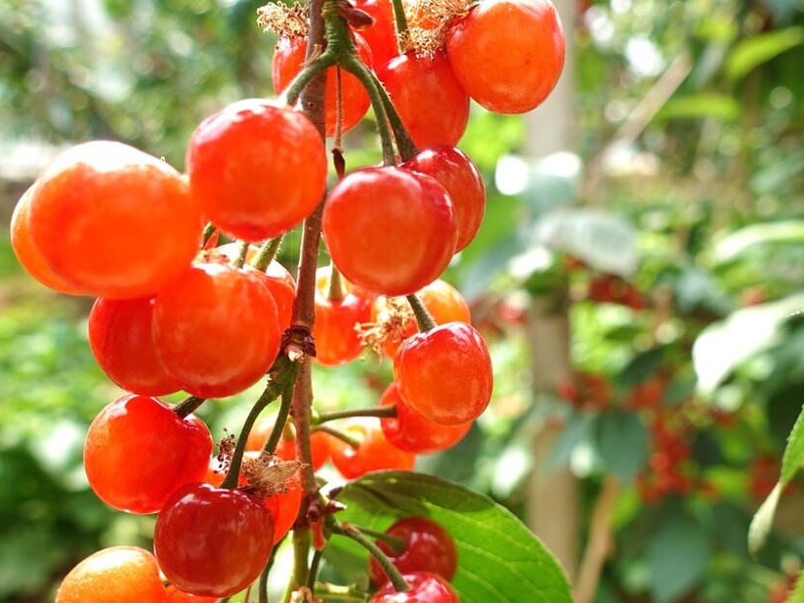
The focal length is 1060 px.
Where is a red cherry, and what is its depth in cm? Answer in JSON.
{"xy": [256, 169], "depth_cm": 9.7}
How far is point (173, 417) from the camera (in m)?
0.11
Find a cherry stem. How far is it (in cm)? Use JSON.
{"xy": [356, 412], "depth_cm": 13.5}
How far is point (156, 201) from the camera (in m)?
0.10
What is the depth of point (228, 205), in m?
0.10
